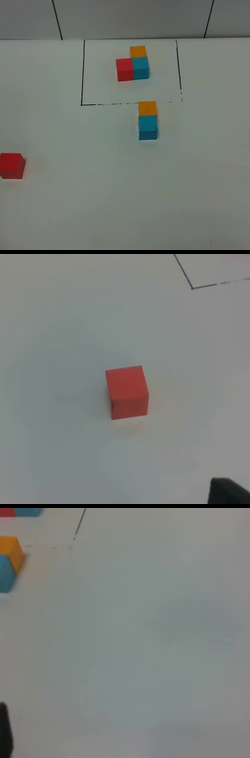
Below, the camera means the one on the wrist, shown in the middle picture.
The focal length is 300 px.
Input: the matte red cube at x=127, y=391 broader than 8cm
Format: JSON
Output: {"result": false}
